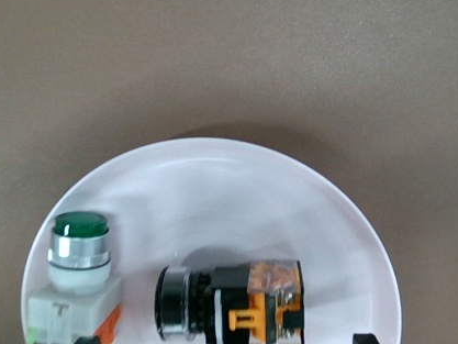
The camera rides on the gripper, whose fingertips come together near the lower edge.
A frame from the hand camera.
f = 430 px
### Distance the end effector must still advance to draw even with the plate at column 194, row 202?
5.2 centimetres

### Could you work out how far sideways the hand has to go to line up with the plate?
1.8 centimetres to the left

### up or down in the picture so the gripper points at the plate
up

